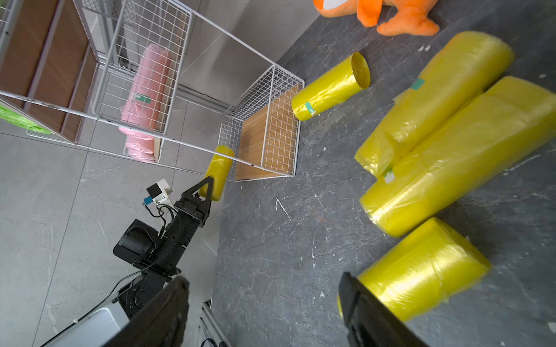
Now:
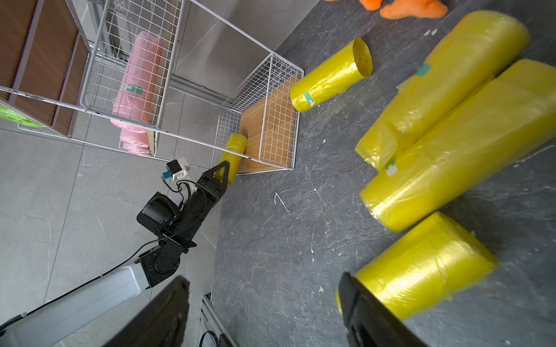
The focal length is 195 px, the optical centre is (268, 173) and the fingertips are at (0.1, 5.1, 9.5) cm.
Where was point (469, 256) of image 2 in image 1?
[463, 259]
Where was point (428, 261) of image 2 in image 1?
[425, 264]
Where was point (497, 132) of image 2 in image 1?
[486, 143]
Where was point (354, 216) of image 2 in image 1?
[354, 221]
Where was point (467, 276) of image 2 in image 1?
[462, 279]
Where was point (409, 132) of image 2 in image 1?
[405, 142]
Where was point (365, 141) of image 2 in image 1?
[364, 149]
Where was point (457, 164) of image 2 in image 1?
[450, 172]
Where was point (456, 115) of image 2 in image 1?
[449, 126]
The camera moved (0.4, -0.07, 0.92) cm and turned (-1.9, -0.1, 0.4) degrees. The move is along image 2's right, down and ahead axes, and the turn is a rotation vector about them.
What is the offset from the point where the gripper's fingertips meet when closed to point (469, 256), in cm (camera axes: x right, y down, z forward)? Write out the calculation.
Same point in image 1: (463, 259)
Lens distortion: small
With the camera's turn undone = (463, 259) rotated by (1.9, 0.1, -0.4) degrees = (462, 250)
Parallax in x = 462 - 469 = -7 px, too small to triangulate
Depth by eye ~ 14.0 cm
Right of the camera ~ 14.5 cm
Down from the camera ~ 5.5 cm
From the fingertips = (right, down, depth) - fingertips = (14.5, 5.5, 14.0) - (0.1, 5.1, 9.5) = (14.4, 0.4, 4.5) cm
Would the fingertips close on that exact spot? no
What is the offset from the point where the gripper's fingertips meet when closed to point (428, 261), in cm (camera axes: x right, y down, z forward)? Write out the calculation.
Same point in image 1: (425, 264)
Lens distortion: small
With the camera's turn undone = (425, 264) rotated by (1.9, 0.1, -0.4) degrees = (424, 255)
Parallax in y = 255 - 261 = -6 px, too small to triangulate
Depth by eye ~ 15.6 cm
Right of the camera ~ 12.9 cm
Down from the camera ~ 6.5 cm
From the fingertips = (right, down, depth) - fingertips = (12.9, 6.5, 15.6) - (0.1, 5.1, 9.5) = (12.8, 1.4, 6.1) cm
Would the fingertips close on that exact spot? no
